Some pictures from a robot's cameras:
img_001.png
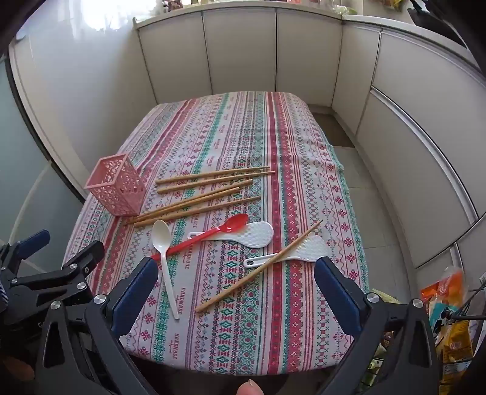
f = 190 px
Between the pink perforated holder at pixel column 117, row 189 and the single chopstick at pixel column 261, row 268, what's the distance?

26.1 cm

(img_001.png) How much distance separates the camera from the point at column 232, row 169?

38.4 cm

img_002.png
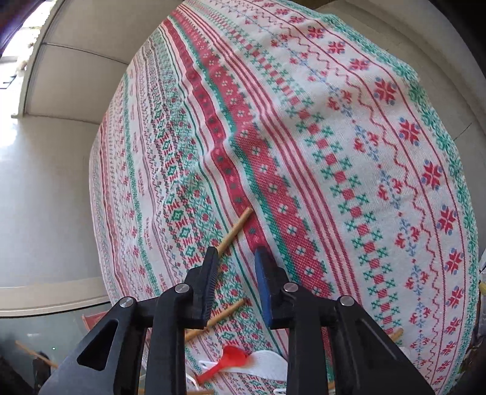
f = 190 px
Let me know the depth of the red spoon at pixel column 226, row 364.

14.2 cm

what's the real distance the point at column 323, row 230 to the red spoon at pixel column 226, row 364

16.7 cm

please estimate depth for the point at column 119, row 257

27.6 cm

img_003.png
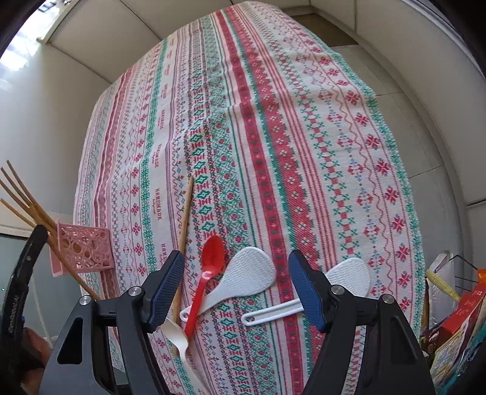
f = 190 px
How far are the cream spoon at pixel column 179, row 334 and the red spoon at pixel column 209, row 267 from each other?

10.2 cm

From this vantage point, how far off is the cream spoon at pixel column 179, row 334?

18.0 cm

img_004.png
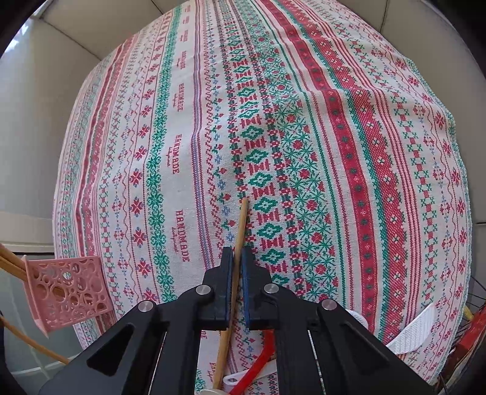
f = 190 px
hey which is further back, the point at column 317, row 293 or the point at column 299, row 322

the point at column 317, row 293

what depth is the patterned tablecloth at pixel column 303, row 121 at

12.5 cm

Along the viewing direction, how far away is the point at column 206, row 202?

13.9 cm

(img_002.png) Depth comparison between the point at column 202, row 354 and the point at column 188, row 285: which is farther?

the point at column 202, row 354

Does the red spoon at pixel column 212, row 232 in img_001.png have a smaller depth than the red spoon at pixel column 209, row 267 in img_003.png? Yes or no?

no

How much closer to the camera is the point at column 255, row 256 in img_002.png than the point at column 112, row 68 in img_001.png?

44.6 cm

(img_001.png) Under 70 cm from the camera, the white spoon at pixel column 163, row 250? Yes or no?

yes

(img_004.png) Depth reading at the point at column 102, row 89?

22.8 cm

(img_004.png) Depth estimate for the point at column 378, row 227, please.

10.5 cm

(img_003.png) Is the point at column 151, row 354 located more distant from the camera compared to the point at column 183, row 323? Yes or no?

no

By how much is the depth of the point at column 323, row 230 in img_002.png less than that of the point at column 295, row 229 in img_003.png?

6.6 cm

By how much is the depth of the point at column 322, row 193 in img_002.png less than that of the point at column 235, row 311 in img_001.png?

12.8 cm

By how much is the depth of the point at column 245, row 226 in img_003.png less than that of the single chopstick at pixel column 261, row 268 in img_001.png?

7.1 cm

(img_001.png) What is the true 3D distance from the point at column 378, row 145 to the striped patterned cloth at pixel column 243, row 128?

64.4 cm

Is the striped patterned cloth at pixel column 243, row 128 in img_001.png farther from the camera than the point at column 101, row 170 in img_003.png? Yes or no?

yes

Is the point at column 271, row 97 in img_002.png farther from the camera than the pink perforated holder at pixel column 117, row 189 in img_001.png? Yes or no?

no

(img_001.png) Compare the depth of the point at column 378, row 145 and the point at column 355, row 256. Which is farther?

the point at column 378, row 145

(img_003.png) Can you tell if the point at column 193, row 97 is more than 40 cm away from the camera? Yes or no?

no

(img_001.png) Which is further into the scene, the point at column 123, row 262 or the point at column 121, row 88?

the point at column 121, row 88

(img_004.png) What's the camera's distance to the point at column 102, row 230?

17.3 cm

